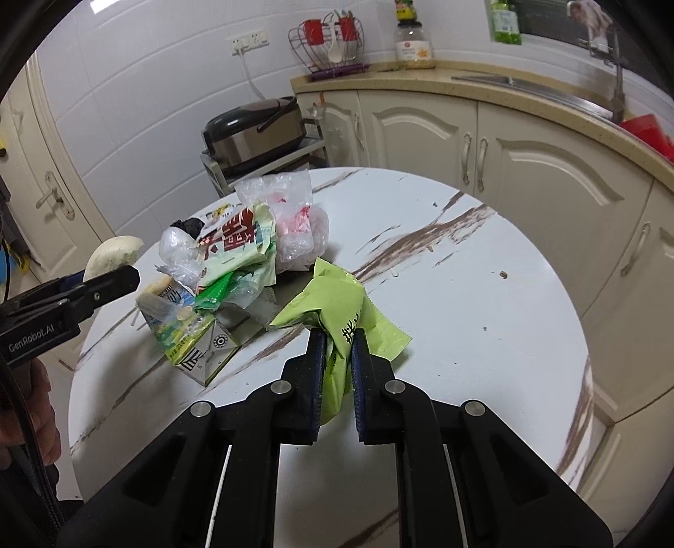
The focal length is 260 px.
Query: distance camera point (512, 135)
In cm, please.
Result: 40.5 centimeters from the camera.
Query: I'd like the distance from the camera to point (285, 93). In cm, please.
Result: Close to 96.5 centimeters.
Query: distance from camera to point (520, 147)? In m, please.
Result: Roughly 0.403 meters from the viewpoint.
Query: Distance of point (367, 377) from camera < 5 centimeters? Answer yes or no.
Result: No.
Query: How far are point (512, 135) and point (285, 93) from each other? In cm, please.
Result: The distance is about 97.0 centimeters.
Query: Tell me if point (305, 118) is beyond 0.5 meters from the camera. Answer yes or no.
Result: Yes.
